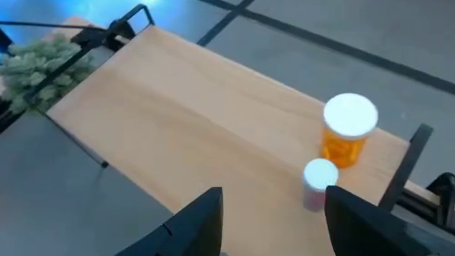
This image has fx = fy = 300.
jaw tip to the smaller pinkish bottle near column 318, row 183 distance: 12 cm
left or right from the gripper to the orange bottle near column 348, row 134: Right
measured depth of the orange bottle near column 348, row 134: 24 cm
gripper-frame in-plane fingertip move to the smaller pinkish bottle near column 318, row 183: Right: 4 cm and down: 5 cm
